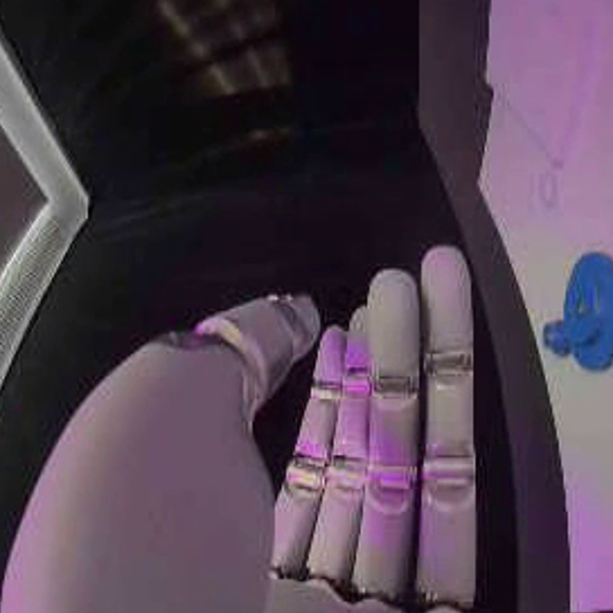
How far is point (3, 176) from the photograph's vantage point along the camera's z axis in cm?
109.3

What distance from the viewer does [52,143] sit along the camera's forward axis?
1.38 metres

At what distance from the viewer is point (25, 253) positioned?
1.13 meters

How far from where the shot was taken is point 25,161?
1.22m

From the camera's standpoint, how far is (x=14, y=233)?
1112 mm

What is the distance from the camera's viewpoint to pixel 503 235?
337mm

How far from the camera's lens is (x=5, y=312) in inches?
38.45

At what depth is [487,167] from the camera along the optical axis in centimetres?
35.7
